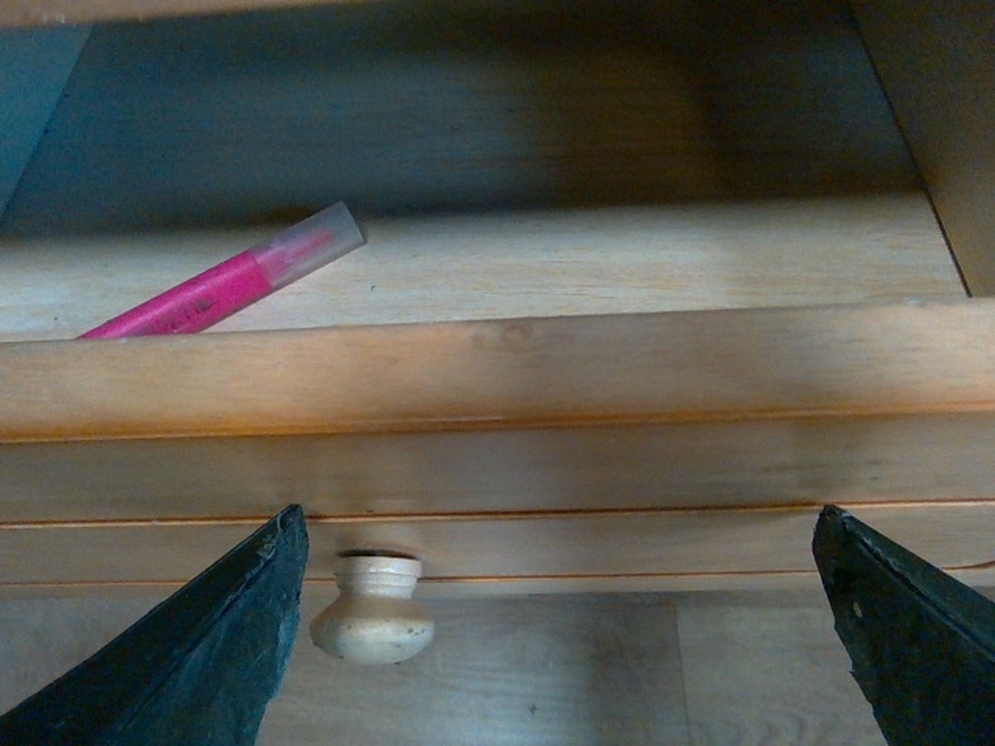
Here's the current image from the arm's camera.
the round knob depth estimate (inches) = 4.3
planar TCP move to the open drawer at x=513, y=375 (inches; count left and down as positive) = [0.2, -1.4]
finger alignment to the round knob (inches; use signs: + is left and down) = [1.2, 0.8]
the open drawer depth (from camera) (inches) = 2.8
the pink marker horizontal offset from tool tip (inches; use signs: + is left) = 3.8
the pink marker forward offset from the jaw tips along the gripper's axis (inches) = 4.2
